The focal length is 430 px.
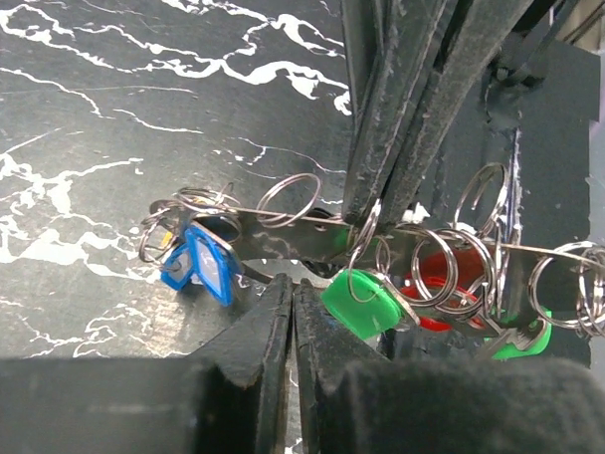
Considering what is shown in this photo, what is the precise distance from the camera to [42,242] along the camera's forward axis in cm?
22.4

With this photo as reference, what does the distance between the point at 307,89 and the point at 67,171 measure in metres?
0.154

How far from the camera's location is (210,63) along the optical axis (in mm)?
278

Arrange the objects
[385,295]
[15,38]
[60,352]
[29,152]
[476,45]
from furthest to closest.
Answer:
[15,38] → [29,152] → [60,352] → [385,295] → [476,45]

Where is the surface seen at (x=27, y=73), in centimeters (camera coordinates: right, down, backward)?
(-16.5, -9.2, -25.5)

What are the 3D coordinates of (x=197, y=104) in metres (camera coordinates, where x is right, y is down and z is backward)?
(-0.065, -0.076, -0.266)

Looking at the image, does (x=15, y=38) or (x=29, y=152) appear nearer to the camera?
(x=29, y=152)

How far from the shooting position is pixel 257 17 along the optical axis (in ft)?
0.973

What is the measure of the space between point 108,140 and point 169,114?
1.52 inches

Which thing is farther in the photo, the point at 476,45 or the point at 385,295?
the point at 385,295

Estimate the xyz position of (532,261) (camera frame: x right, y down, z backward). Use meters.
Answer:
(0.059, 0.009, -0.109)

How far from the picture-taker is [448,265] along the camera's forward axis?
11.4cm

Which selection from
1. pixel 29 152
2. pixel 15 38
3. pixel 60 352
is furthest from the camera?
pixel 15 38

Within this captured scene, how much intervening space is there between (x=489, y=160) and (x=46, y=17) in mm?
302

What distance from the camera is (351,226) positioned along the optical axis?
0.113 m

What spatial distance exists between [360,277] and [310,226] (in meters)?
0.021

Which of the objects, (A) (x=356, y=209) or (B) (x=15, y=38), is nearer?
(A) (x=356, y=209)

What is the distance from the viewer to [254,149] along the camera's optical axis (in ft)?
0.860

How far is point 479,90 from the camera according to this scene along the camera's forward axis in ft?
1.014

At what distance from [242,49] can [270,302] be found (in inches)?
8.74

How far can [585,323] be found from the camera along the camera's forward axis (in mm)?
114

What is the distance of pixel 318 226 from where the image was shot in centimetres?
12.2

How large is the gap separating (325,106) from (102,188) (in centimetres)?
14.5
